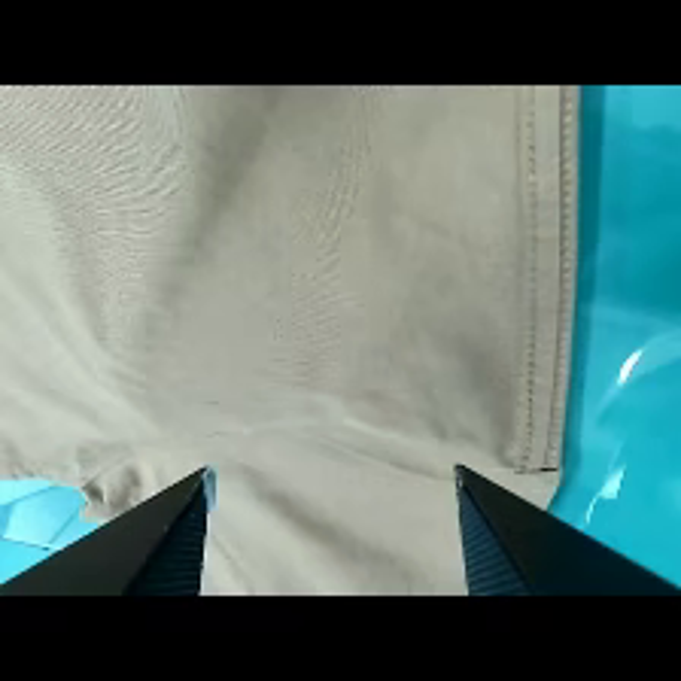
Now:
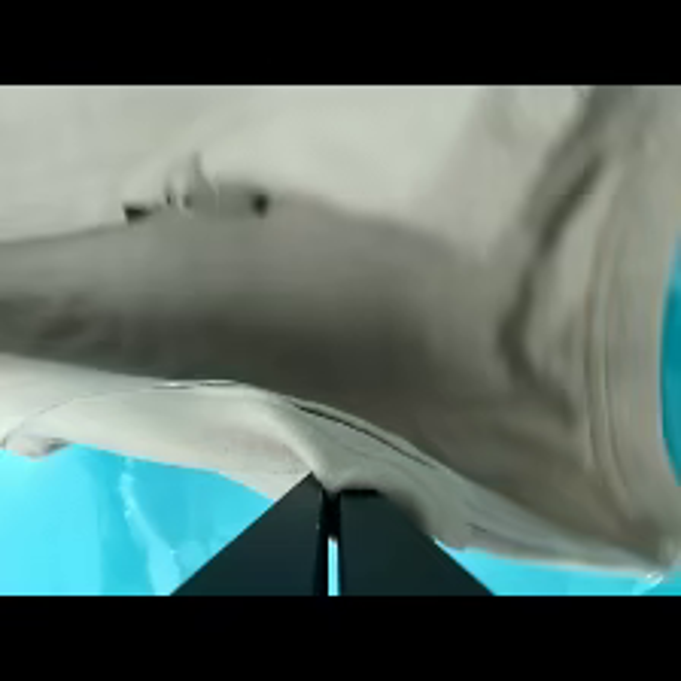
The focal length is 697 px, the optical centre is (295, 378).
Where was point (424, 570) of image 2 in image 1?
on the gripper
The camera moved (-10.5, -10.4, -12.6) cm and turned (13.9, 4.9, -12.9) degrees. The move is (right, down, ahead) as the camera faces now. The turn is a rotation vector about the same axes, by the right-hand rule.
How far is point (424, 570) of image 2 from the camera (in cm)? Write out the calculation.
Same point in image 1: it moves with the camera, so can't triangulate
Depth by eye ≈ 11.5 cm
